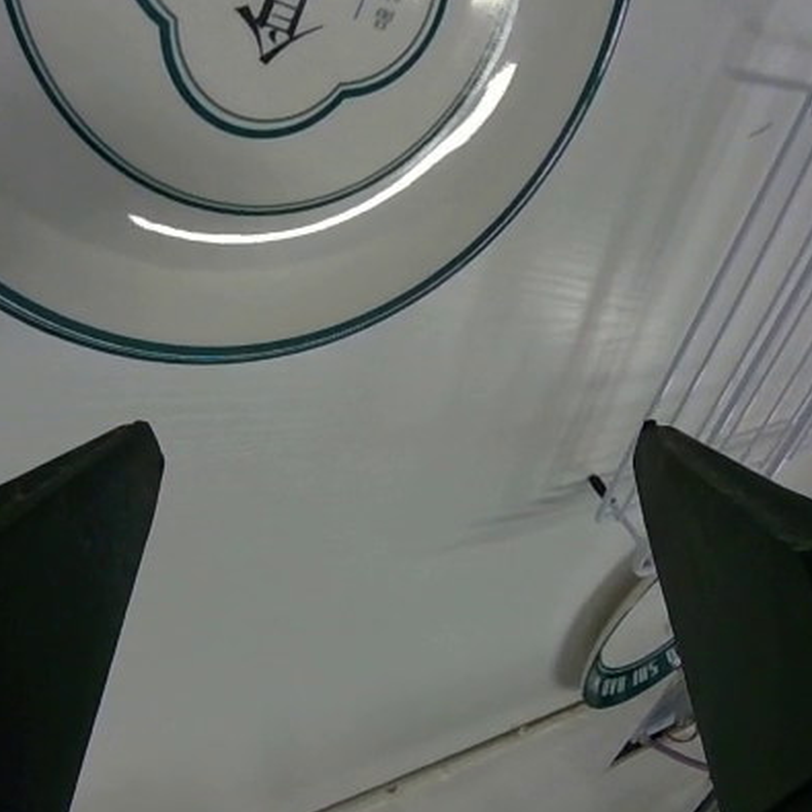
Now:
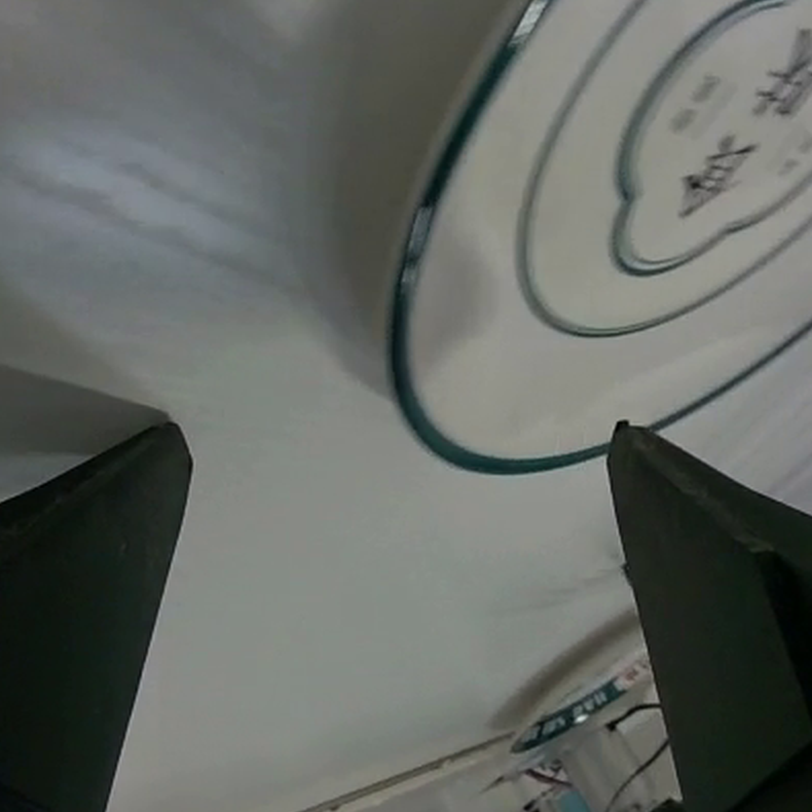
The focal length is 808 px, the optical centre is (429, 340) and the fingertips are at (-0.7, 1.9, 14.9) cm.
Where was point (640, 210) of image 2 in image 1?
[186, 41]
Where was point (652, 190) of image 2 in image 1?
[188, 15]
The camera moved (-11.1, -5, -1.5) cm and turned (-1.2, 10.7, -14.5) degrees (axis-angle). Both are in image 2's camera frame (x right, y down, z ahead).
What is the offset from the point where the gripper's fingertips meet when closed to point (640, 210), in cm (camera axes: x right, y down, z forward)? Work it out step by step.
Same point in image 1: (186, 41)
Lens distortion: small
Without the rotation = (186, 41) rotated by (1.2, -10.7, 14.5) degrees = (103, -75)
Disparity in x = 103 - 640 = -537 px
Pixels from centre = 103 - 429 = -326 px
Depth = (focal length · move right - pixels from centre · move ahead) / disparity = (808 · (-11.1) - (-326) · (-1.5)) / (-537) = (-8968.8 - 489) / (-537) = -9457.8 / (-537) = 17.6 cm
Right of the camera = (x - centre x) · depth / focal length = (640 - 429) · 17.6 / 808 = 4.6 cm
Down from the camera = (y - centre y) · depth / focal length = (210 - 340) · 17.6 / 808 = -2.8 cm
Offset = (right, down, depth) - fingertips = (4.6, -2.8, 17.6) - (-0.7, 1.9, 14.9) = (5.3, -4.7, 2.7) cm
Between the fingers? no
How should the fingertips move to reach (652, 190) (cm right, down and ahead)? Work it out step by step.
Same point in image 1: (188, 15)
Lens distortion: small
Without the rotation = (188, 15) rotated by (1.2, -10.7, 14.5) degrees = (112, -101)
Disparity in x = 112 - 652 = -540 px
Pixels from centre = 112 - 429 = -317 px
Depth = (focal length · move right - pixels from centre · move ahead) / disparity = (808 · (-11.1) - (-317) · (-1.5)) / (-540) = (-8968.8 - 475.5) / (-540) = -9444.3 / (-540) = 17.5 cm
Right of the camera = (x - centre x) · depth / focal length = (652 - 429) · 17.5 / 808 = 4.8 cm
Down from the camera = (y - centre y) · depth / focal length = (190 - 340) · 17.5 / 808 = -3.2 cm
Offset = (right, down, depth) - fingertips = (4.8, -3.2, 17.5) - (-0.7, 1.9, 14.9) = (5.5, -5.1, 2.6) cm
Between the fingers? no
